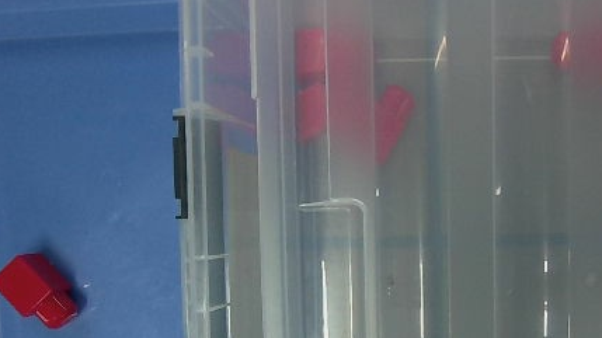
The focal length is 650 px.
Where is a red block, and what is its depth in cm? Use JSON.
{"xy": [35, 288], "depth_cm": 47.9}
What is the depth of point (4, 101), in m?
0.50
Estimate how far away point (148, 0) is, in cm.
47.1
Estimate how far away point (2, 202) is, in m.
0.50
